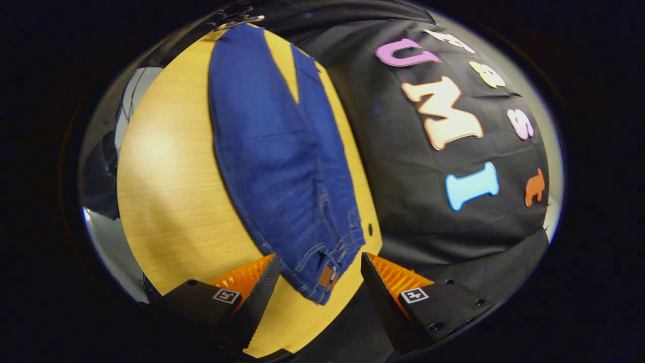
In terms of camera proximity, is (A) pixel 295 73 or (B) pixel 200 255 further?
(A) pixel 295 73

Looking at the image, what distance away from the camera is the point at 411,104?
0.561 meters

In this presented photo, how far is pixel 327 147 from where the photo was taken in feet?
1.482

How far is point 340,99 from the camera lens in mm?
763

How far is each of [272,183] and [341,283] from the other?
12.65 inches

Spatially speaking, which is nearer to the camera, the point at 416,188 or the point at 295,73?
the point at 295,73

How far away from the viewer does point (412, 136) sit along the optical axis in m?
0.599

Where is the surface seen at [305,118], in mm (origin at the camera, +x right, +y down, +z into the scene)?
(-45, -187, 367)

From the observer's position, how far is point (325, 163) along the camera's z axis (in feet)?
1.357

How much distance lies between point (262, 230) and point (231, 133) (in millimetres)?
156

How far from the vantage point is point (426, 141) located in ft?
1.874

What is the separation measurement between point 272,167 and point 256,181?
0.139ft

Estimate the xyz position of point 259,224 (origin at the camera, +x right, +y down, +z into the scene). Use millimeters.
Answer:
(-87, 60, 200)

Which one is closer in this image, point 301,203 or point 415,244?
point 301,203

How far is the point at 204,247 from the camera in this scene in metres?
0.128

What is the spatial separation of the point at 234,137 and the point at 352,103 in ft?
2.372

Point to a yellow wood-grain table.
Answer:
(171, 201)

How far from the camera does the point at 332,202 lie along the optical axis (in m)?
0.396
